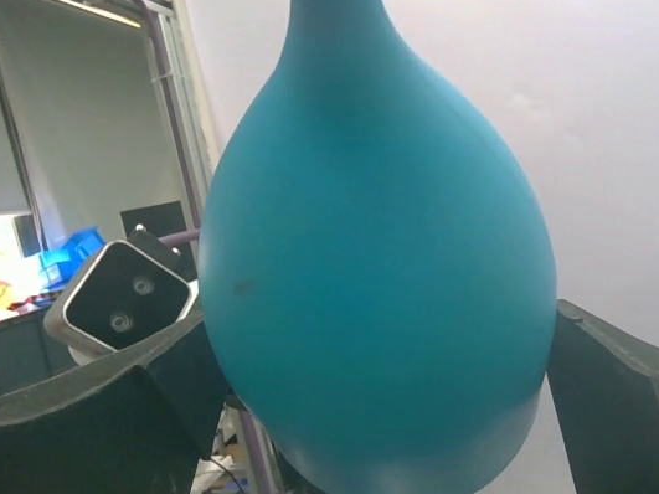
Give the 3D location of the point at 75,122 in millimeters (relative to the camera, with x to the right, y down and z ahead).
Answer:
(-1486, -738, 3354)

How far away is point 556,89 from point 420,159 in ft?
1.669

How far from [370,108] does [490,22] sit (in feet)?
1.723

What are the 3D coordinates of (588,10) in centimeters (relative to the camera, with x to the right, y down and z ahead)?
(25.6, -23.4, 50.0)

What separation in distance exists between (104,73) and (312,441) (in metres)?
3.885

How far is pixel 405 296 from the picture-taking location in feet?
0.299

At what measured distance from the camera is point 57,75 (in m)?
3.314

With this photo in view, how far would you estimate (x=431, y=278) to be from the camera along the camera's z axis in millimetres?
90

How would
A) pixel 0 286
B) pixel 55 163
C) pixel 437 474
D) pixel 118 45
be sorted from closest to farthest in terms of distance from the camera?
pixel 437 474
pixel 0 286
pixel 55 163
pixel 118 45

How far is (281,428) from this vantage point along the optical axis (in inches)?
4.30

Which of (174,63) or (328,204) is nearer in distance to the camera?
(328,204)

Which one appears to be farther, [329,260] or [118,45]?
[118,45]

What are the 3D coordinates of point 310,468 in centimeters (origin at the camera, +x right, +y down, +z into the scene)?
(-0.4, 4.7, 11.6)

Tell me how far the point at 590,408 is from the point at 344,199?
0.209ft

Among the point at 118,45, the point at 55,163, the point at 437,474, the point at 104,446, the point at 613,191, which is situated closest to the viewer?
the point at 104,446

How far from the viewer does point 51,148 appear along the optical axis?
10.597 ft

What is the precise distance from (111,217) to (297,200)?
361.2 centimetres

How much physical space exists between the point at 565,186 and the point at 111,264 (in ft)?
1.491

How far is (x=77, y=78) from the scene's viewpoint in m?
3.411

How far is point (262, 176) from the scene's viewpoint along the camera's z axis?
3.68 inches

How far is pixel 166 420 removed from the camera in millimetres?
106

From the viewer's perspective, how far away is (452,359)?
0.094m

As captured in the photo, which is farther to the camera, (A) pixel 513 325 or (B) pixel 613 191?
(B) pixel 613 191
